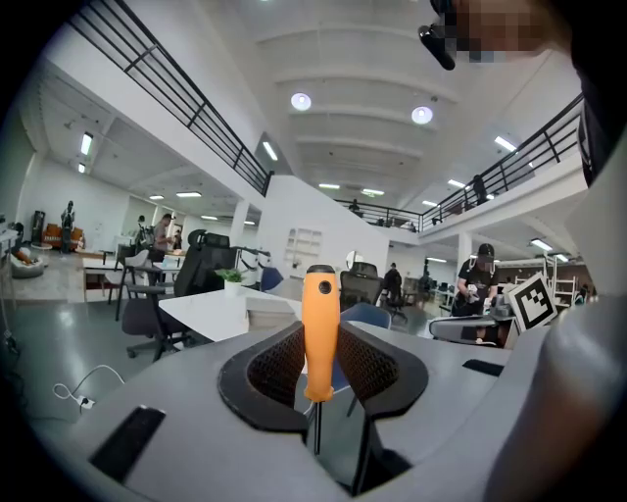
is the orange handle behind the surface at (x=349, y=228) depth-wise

Nope

